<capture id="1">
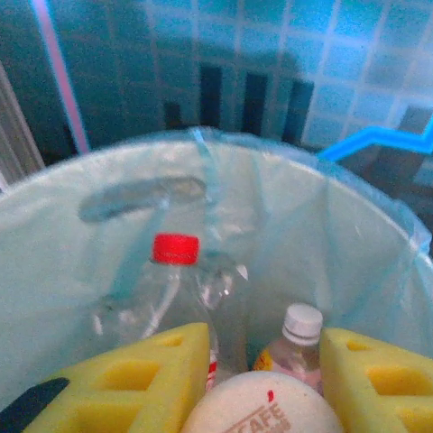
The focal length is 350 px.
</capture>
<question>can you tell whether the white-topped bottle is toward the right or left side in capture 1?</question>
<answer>Right</answer>
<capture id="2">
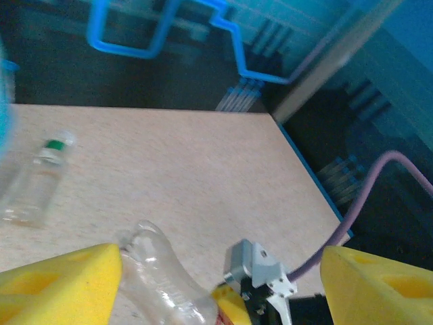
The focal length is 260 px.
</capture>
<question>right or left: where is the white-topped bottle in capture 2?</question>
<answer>Left</answer>
